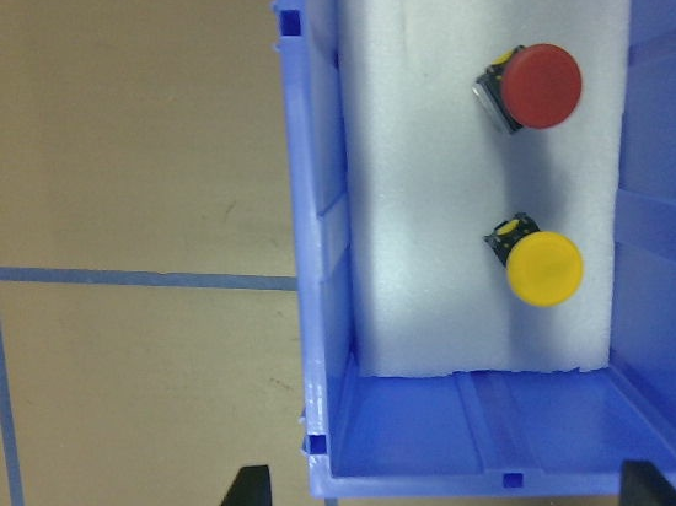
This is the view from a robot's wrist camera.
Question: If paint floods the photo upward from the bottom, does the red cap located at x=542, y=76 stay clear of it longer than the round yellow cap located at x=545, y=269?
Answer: yes

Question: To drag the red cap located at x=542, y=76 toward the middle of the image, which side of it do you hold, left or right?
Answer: left

